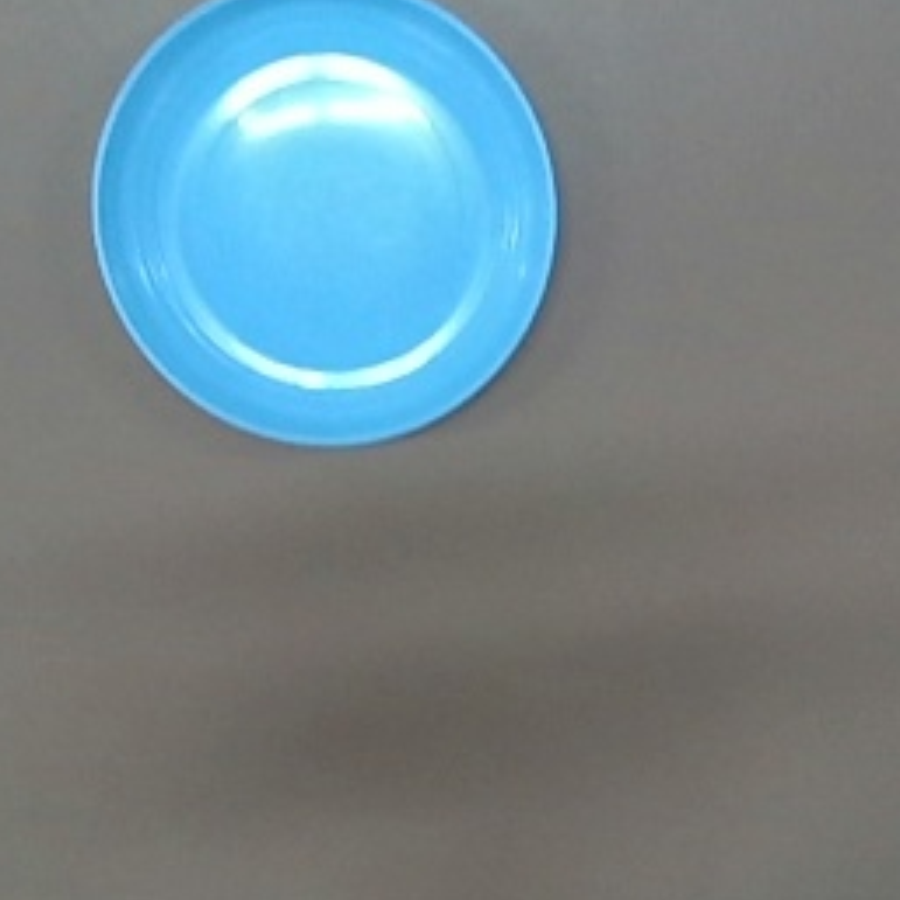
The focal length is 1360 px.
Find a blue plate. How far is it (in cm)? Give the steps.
Pixel: (327, 176)
Edges: (92, 208), (555, 208)
Size in the image = 555 - 92 = 463 px
Physical size: about 19.8 cm
Depth = focal length * physical size / size in the image = 1360 * 19.8 / 463 = 58.2 cm
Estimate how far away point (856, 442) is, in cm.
62.8
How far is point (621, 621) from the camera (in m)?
0.645
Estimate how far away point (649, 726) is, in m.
0.657
